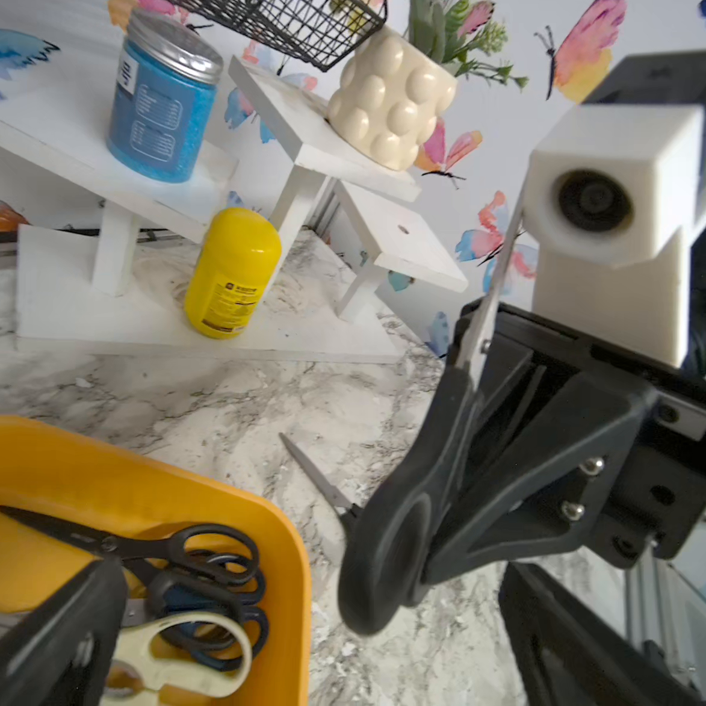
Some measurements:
<question>What is the full left/right, up/down, forward/back move of the jaws toward the blue jar seen at (168, 67)? Reply in plain English.</question>
<answer>About 9.4 centimeters to the left, 12.4 centimeters up and 25.1 centimeters forward.</answer>
<question>Forward gap along the tool axis between gripper tips and the yellow bottle seen at (240, 256)? Reply in plain English.</question>
<answer>31.1 centimeters ahead.</answer>
<question>Left of the end effector or right of it, where's the yellow bottle seen at (240, 256)? Reply in plain English.</question>
<answer>left</answer>
